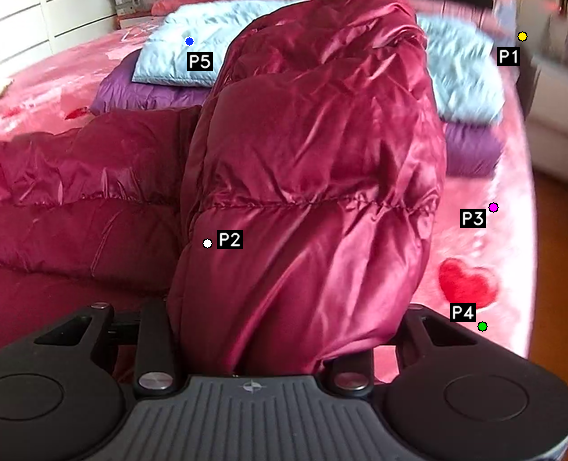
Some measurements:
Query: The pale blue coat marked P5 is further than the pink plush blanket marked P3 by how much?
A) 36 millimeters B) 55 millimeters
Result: B
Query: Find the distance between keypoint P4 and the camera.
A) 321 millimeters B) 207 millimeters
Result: B
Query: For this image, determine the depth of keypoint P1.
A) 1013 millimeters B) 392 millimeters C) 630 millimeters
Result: A
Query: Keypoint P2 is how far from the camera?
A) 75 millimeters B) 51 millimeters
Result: A
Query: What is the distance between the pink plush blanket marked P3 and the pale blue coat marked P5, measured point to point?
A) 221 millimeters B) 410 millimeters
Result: B
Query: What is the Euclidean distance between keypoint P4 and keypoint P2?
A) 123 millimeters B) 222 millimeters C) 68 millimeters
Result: B
